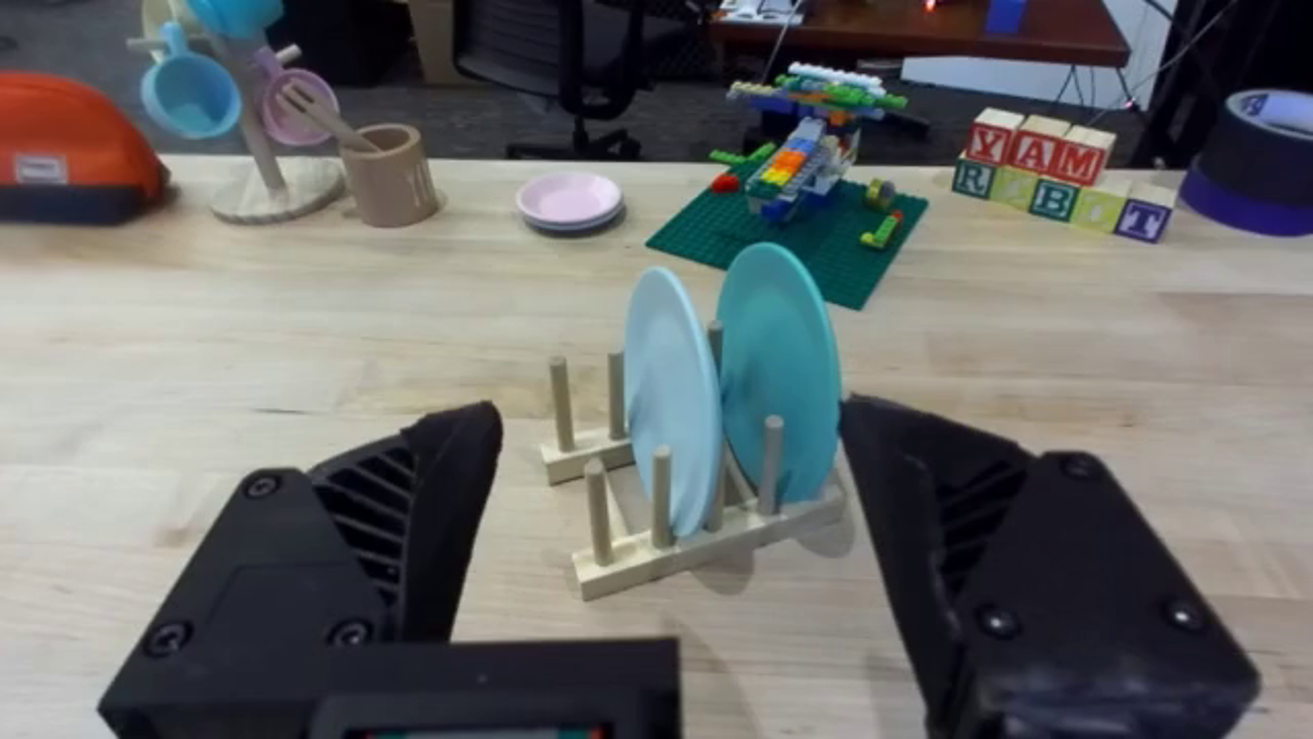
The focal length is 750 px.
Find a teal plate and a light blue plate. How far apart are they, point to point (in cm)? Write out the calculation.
Teal plate: at (780, 374), depth ≈ 31.9 cm
Light blue plate: at (671, 401), depth ≈ 31.4 cm
Gap across the image ≈ 4.8 cm
Depth gap = 31.9 - 31.4 = 0.5 cm
Total distance = sqrt(gap across the image^2 + depth gap^2) = sqrt(4.8^2 + 0.5^2) = 4.8 cm
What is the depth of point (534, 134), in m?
2.752
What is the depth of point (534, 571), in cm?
33.3
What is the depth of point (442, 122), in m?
2.846
